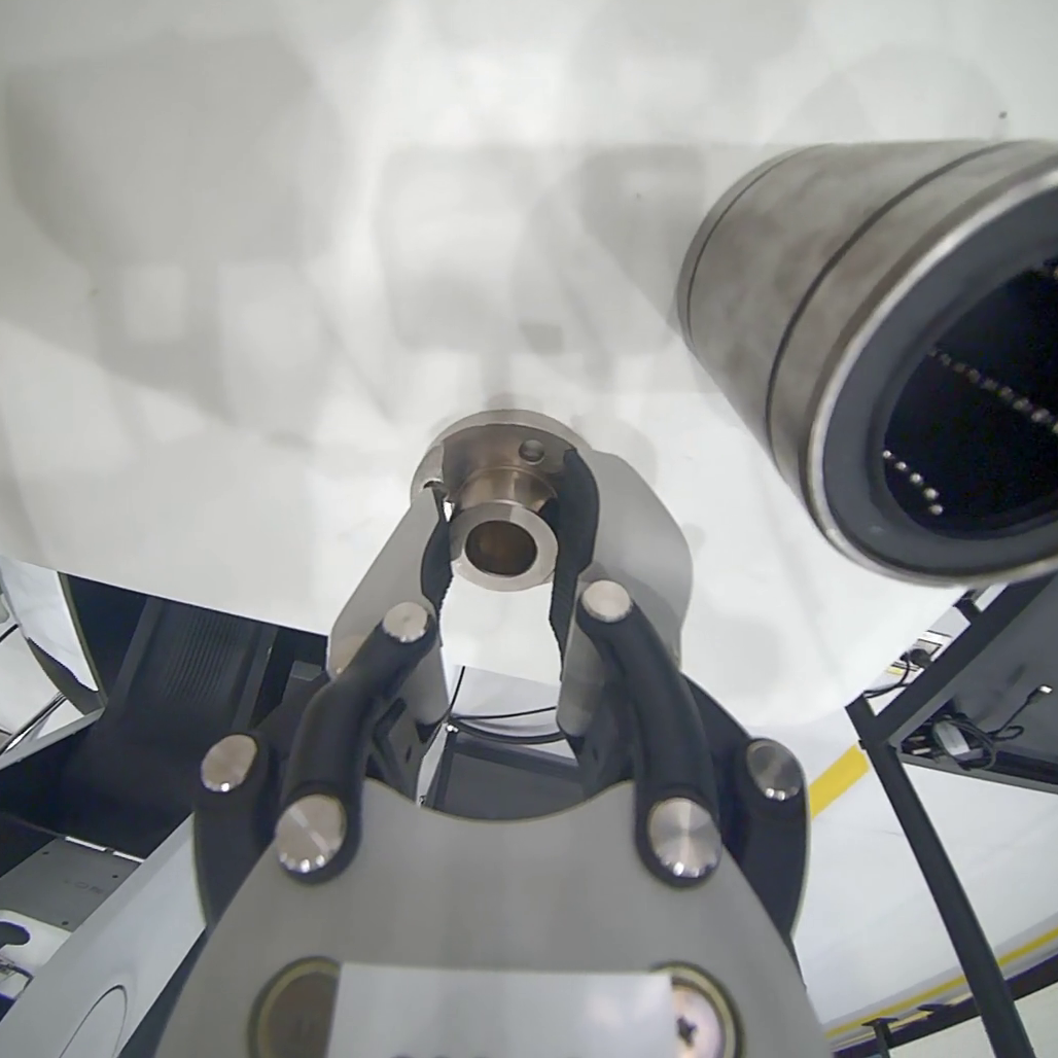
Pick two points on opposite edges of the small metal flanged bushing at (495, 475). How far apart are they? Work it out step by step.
Actual size ≈ 4.6 cm
Opposite edges: (470, 580), (511, 411)
Apparent size = √((511 − 470)² + (580 − 411)²) = 174 px
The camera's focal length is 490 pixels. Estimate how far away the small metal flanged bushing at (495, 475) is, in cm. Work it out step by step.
Distance from the camera = focal length × actual size ÷ apparent size = 490 × 4.6 ÷ 174 = 13.0 cm
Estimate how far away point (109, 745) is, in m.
0.518
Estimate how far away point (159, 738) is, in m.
0.529
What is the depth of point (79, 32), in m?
0.089
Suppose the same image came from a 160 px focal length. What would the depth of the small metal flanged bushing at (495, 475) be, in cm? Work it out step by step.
Distance from the camera = focal length × actual size ÷ apparent size = 160 × 4.6 ÷ 174 = 4.2 cm
